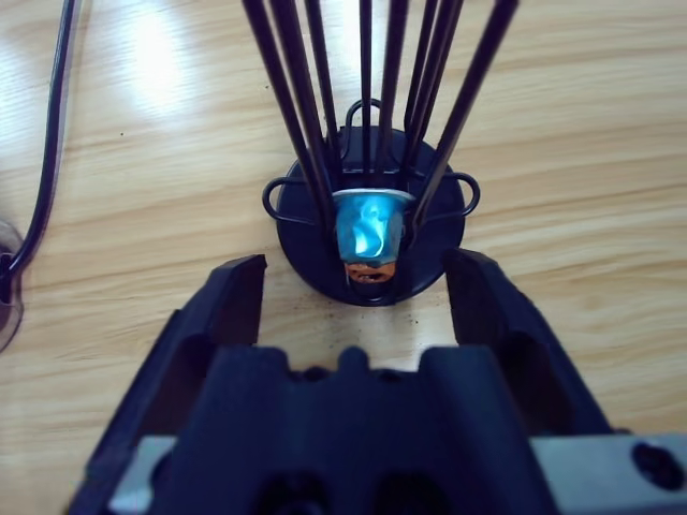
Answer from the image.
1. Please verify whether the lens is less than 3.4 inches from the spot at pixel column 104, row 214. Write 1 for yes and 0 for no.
0
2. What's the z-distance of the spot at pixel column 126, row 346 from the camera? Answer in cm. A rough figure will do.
18 centimeters
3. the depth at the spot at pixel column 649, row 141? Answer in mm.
199 millimeters
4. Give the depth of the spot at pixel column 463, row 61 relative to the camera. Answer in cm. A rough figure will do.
21 centimeters
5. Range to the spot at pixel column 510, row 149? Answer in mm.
201 millimeters
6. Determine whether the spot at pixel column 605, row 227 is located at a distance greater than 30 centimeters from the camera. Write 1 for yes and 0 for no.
0
